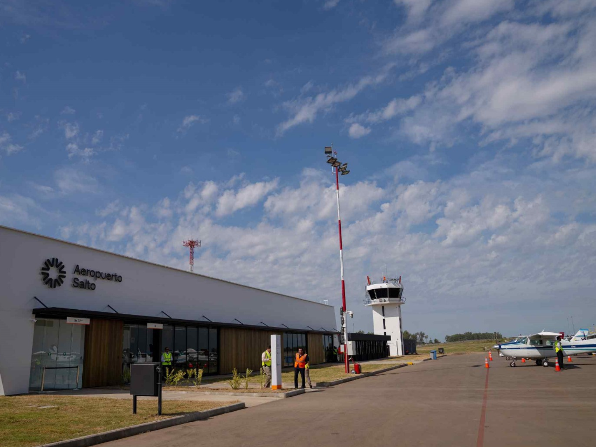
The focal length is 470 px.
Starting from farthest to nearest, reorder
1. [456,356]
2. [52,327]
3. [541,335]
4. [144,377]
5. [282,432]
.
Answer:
1. [456,356]
2. [541,335]
3. [52,327]
4. [144,377]
5. [282,432]

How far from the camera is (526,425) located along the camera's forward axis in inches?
385

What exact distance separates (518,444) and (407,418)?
3313mm

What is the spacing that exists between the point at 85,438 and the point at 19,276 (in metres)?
10.9

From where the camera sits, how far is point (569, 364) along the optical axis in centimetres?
3304

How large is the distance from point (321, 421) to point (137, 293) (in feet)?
50.3

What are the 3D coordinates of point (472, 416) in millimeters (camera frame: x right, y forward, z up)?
(4086, 11127, -4532)

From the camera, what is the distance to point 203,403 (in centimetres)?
1442

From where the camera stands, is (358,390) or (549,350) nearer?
(358,390)

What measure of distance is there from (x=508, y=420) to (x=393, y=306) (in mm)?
63028

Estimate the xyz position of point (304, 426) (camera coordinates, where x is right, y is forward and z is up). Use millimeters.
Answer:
(137, 10366, -4450)

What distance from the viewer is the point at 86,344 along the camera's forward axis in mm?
19477

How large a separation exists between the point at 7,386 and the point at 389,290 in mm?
60834

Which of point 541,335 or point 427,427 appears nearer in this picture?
point 427,427

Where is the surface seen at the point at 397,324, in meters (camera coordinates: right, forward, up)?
(14.86, 71.10, -15.12)

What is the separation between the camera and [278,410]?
13.3m

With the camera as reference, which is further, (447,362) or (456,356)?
(456,356)

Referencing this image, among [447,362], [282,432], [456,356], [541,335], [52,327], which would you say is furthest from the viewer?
[456,356]

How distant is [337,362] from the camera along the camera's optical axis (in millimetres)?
46023

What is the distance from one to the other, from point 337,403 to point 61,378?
1113 centimetres

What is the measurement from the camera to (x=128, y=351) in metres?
22.0

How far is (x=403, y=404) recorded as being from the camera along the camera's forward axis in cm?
1379

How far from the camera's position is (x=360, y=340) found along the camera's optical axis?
5218cm
